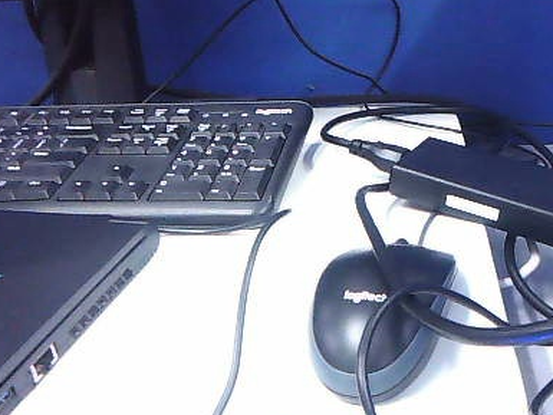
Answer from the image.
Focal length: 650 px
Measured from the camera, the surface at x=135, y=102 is 58.9 cm away.
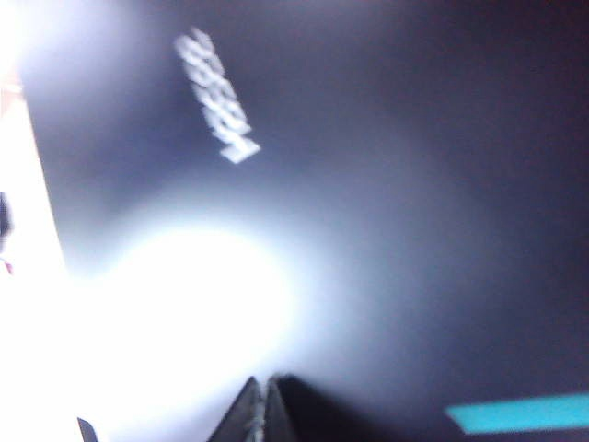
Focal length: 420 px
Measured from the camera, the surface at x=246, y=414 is 8.2 cm away.
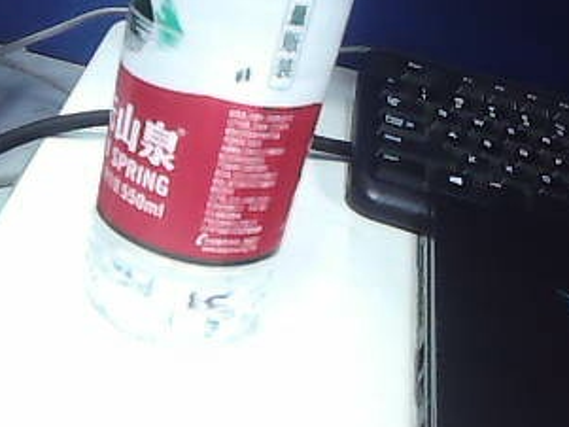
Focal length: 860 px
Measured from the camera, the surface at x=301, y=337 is 29.3 cm away.
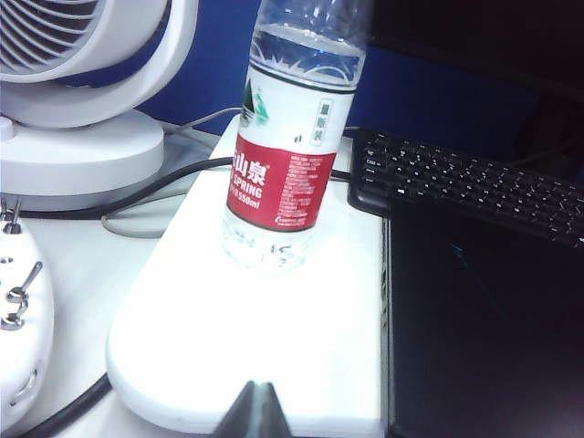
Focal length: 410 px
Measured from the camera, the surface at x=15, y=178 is 31.7 cm away.
